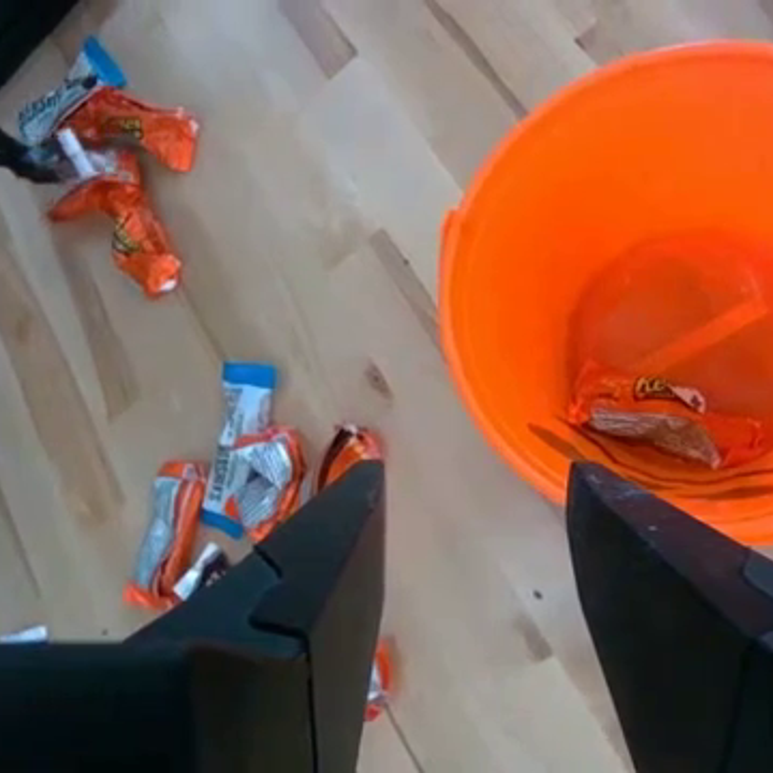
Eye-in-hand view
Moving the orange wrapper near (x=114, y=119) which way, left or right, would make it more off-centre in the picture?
Left
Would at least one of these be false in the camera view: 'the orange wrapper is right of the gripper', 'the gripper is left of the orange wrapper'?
Yes
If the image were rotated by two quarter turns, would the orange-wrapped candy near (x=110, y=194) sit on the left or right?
Right
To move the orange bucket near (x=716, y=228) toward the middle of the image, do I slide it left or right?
Left
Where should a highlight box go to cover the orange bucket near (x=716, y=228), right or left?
Right
